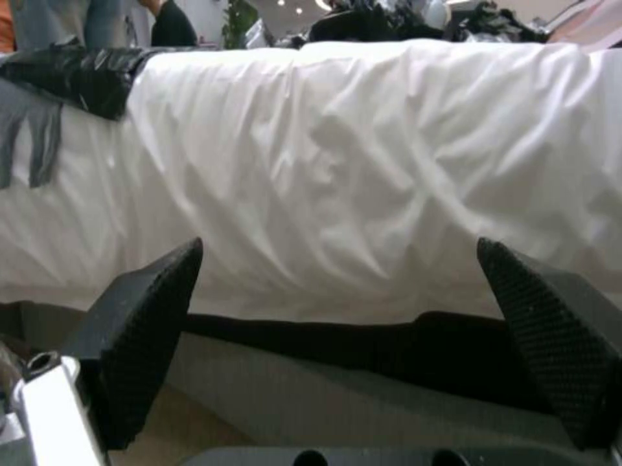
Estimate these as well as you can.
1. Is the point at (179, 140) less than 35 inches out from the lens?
Yep.
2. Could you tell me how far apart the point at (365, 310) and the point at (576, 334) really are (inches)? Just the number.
12.7
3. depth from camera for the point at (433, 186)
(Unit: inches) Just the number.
14.0
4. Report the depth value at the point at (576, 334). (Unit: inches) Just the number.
3.1
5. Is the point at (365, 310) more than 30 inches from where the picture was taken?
Nope.
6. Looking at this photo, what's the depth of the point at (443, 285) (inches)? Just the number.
14.3
